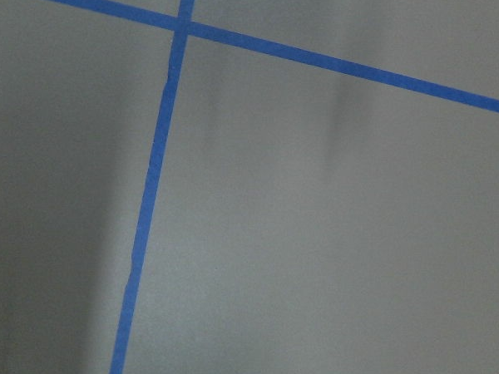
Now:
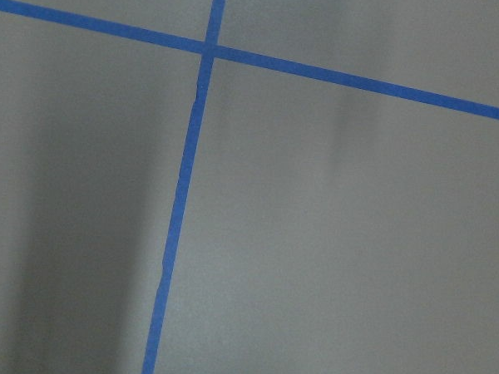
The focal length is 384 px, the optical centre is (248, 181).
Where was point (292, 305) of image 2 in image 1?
[269, 300]
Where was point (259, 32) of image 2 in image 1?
[238, 8]
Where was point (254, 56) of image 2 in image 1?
[231, 34]
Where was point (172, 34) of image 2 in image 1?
[141, 7]
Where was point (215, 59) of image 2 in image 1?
[189, 37]
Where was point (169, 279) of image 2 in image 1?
[138, 274]
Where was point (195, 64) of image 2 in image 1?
[166, 41]
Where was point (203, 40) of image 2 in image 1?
[175, 15]
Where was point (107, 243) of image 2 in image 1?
[71, 236]
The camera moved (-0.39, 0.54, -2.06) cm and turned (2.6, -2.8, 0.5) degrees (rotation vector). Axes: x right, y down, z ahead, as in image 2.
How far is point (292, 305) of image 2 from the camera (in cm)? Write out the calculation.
Match in image 1: (269, 300)
Lens distortion: small
With the camera's turn undone = (269, 300) rotated by (-2.6, 2.8, -0.5) degrees = (289, 320)
Disparity in y = 320 − 305 = 15 px
Pixels from centre = 320 − 181 = 139 px
Depth = (focal length × move down − pixels from centre × move ahead) / disparity = (384 × 0.54 − 139 × (-2.06)) / 15 = (207.36 − (-286.34)) / 15 = 493.7 / 15 = 32.9 cm
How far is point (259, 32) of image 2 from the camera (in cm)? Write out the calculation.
Match in image 1: (238, 8)
Lens distortion: small
With the camera's turn undone = (238, 8) rotated by (-2.6, 2.8, -0.5) degrees = (255, 29)
Disparity in x = 255 − 259 = -4 px, too small to triangulate
Depth by eye ≈ 31.5 cm
